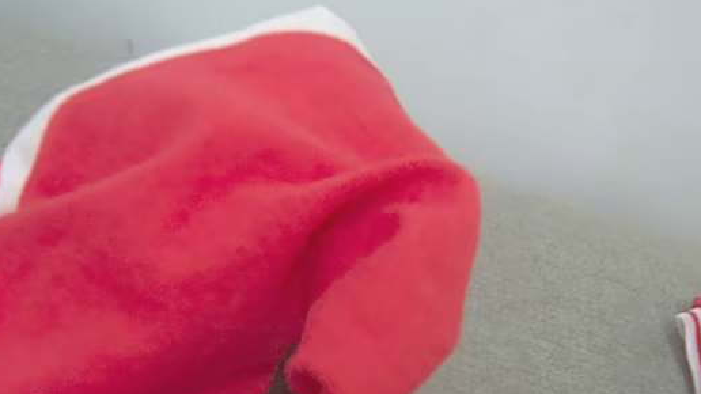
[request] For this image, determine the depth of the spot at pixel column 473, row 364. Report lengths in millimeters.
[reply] roughly 184 mm
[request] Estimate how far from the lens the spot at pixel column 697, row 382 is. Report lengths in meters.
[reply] roughly 0.198 m
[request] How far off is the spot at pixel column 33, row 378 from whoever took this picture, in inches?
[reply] roughly 5.7 in
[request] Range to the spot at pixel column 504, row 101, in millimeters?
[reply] roughly 429 mm
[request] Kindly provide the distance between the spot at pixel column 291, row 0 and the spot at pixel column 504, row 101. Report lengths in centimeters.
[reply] roughly 14.0 cm
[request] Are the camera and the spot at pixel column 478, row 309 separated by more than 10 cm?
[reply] yes
